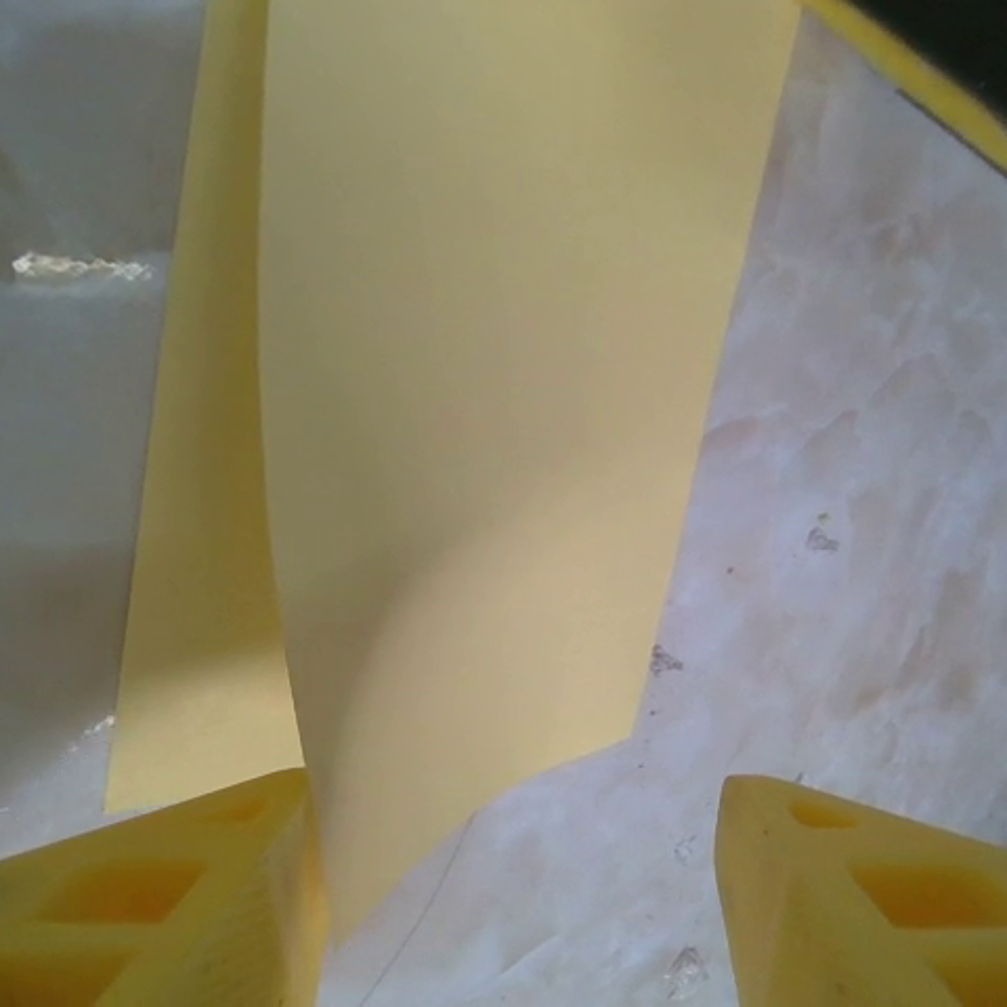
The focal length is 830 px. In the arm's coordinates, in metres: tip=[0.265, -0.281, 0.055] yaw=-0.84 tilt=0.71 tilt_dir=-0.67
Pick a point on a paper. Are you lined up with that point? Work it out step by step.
Paper: pixel (510, 187)
Going straight down, the gripper lands at: (354, 667)
Gap right in the image ≈ 0.029 m
Gap up in the image ≈ 0.068 m
Image right, in the arm's axes = (cos(yaw), sin(yaw)) = (cos(-0.84), sin(-0.84)) = (0.667, -0.745)
Image up, in the arm's axes = (-sin(yaw), cos(yaw)) = (0.745, 0.667)
Move = gap right * image right + gap up * image up = 0.029 * (0.667, -0.745) + 0.068 * (0.745, 0.667) = (0.070, 0.024) m
Goal = tip + move = (0.265, -0.281) + (0.070, 0.024) = (0.335, -0.257) m
Distance to move = sqrt(0.070^2 + 0.024^2) = 0.074 m
Lined up (within 0.02 m)? 0.074 >= 0.02, so no
